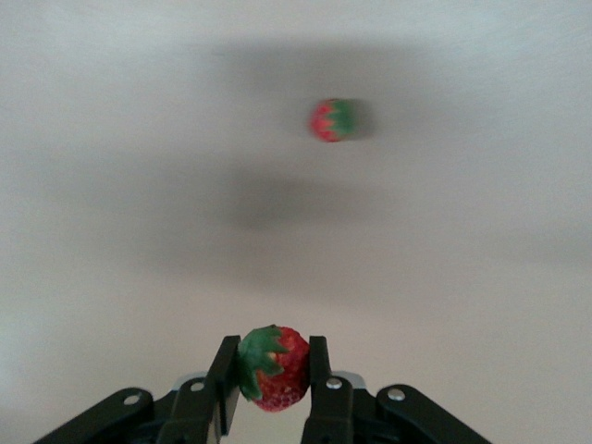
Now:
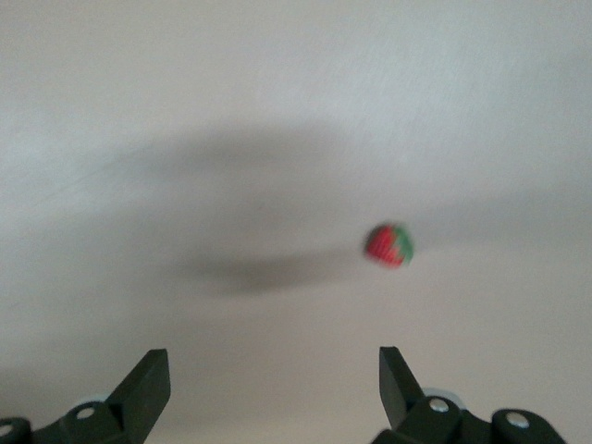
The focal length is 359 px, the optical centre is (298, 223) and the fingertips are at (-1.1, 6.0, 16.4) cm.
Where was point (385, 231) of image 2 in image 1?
[322, 108]
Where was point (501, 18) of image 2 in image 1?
out of view
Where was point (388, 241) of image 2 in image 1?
[322, 117]
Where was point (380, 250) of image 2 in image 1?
[314, 123]
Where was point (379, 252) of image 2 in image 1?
[313, 126]
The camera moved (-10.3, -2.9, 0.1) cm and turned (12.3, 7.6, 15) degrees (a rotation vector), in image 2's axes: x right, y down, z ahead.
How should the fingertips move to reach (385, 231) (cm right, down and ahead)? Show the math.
Same point in image 1: (322, 108)
Lens distortion: small
With the camera's turn undone = (322, 108) rotated by (-12.3, -7.6, -15) degrees = (255, 192)
Disparity in x = 255 - 385 = -130 px
Pixels from centre = 255 - 298 = -43 px
Depth = (focal length · move right - pixels from centre · move ahead) / disparity = (359 · (-10.3) - (-43) · 0.1) / (-130) = (-3697.7 - (-4.3)) / (-130) = -3693.4 / (-130) = 28.4 cm
Right of the camera = (x - centre x) · depth / focal length = (385 - 298) · 28.4 / 359 = 6.9 cm
Down from the camera = (y - centre y) · depth / focal length = (231 - 223) · 28.4 / 359 = 0.6 cm
From the fingertips = (right, down, depth) - fingertips = (6.9, 0.6, 28.4) - (-1.1, 6.0, 16.4) = (8.0, -5.4, 12.0) cm
Between the fingers? no
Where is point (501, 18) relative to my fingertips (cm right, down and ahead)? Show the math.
Same point in image 1: out of view, so can't triangulate
Estimated depth ≈ 24.9 cm
Right of the camera ≈ 14.3 cm
Down from the camera ≈ -14.4 cm
From the fingertips = (right, down, depth) - fingertips = (14.3, -14.4, 24.9) - (-1.1, 6.0, 16.4) = (15.4, -20.4, 8.5) cm
Between the fingers? no
